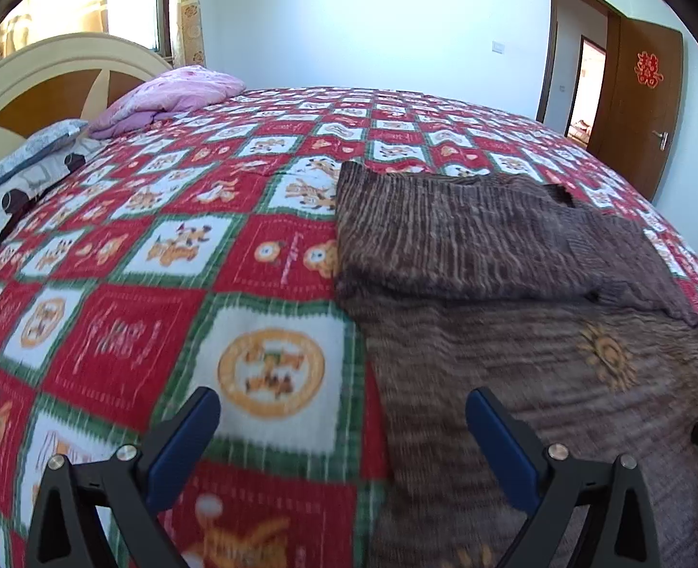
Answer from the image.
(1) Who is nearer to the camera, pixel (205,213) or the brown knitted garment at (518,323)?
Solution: the brown knitted garment at (518,323)
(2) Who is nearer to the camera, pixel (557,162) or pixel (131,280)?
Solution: pixel (131,280)
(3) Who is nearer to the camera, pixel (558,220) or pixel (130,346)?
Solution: pixel (130,346)
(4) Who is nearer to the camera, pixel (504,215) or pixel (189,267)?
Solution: pixel (189,267)
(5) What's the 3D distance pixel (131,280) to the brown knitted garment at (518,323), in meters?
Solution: 0.253m
